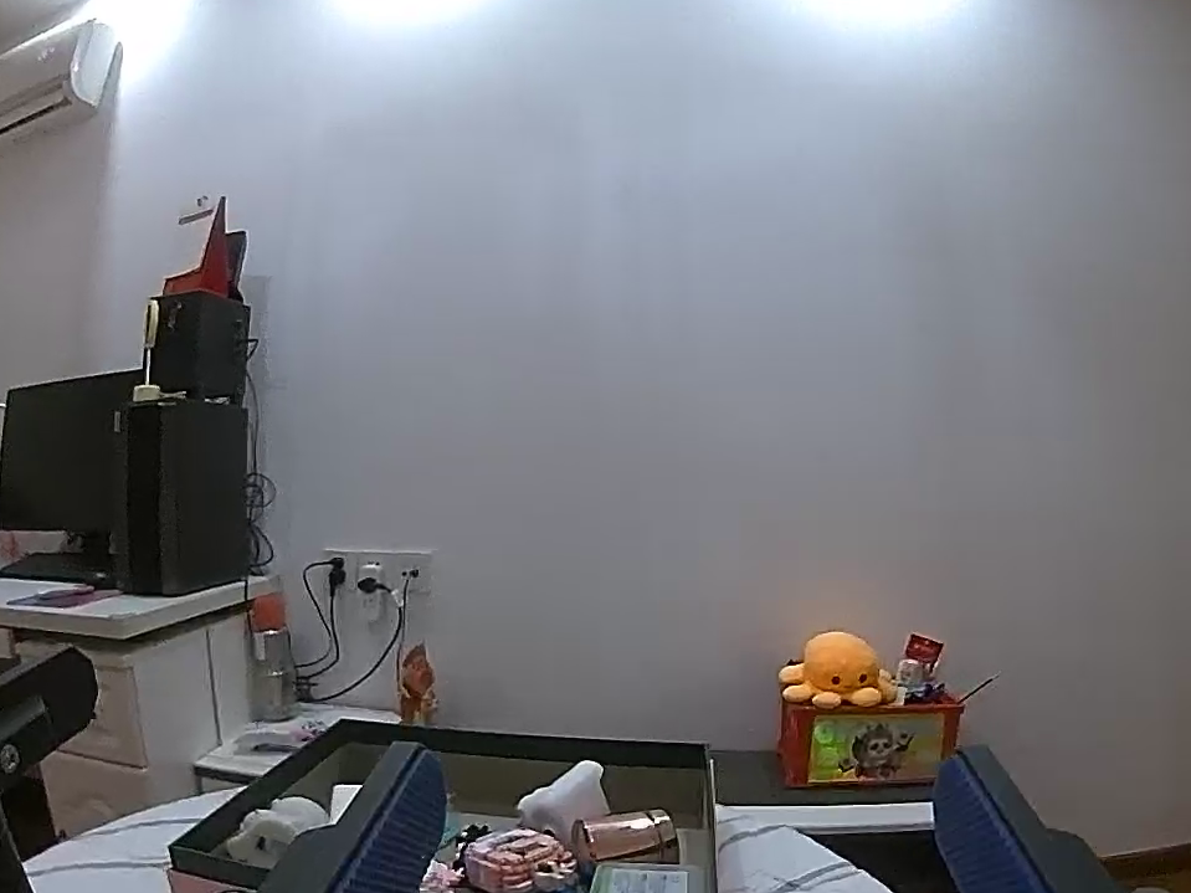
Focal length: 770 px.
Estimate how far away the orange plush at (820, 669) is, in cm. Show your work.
True size ≈ 19.0 cm
Edge pixels: (780, 671), (880, 668)
Size in pixels = √((880 − 780)² + (671 − 668)²) = 100 px
Depth = focal length × true size / size in pixels = 770 × 19.0 / 100 = 146.3 cm
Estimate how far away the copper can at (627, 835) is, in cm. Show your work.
True size ≈ 6.0 cm
Edge pixels: (571, 836), (676, 835)
Size in pixels = √((676 − 571)² + (836 − 835)²) = 105 px
Depth = focal length × true size / size in pixels = 770 × 6.0 / 105 = 44.0 cm
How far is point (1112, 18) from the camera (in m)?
1.432
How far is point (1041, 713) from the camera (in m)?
1.591
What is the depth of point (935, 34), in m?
1.441
